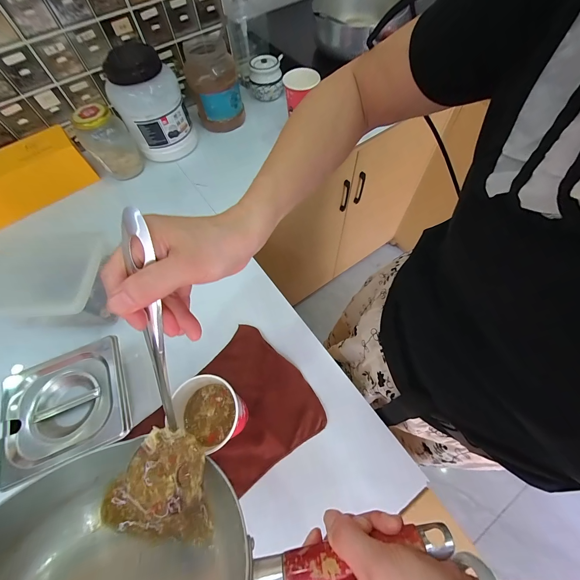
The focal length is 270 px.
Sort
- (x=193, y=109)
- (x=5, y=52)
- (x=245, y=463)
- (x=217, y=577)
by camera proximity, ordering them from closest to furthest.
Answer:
(x=217, y=577), (x=245, y=463), (x=5, y=52), (x=193, y=109)

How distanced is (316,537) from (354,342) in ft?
0.950

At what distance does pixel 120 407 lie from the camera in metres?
0.394

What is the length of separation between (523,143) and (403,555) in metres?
0.288

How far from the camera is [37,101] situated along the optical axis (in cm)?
59.7

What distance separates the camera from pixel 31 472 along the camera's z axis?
359 millimetres

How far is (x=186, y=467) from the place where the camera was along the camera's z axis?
259mm

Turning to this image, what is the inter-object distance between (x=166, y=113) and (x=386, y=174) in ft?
2.220

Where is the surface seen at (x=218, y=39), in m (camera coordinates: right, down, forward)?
(-0.170, -0.601, 0.640)

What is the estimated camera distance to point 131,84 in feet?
1.800

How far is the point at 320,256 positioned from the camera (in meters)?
1.092

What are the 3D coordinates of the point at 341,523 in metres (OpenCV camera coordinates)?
(0.042, 0.187, 0.214)

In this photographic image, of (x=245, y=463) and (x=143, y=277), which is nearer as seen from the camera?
(x=143, y=277)

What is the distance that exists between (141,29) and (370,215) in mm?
859

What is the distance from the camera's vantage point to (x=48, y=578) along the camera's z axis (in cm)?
23.3

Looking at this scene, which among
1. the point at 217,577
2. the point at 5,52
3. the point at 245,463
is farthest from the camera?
the point at 5,52

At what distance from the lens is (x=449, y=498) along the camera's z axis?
104.6 cm

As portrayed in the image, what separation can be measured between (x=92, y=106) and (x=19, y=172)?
0.247m

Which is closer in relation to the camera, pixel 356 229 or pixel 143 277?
pixel 143 277

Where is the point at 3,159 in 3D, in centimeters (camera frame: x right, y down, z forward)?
(-63.4, -28.8, 59.1)

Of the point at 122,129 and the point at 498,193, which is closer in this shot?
the point at 498,193

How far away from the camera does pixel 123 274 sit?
18.4 centimetres

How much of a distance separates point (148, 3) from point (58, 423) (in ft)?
2.763
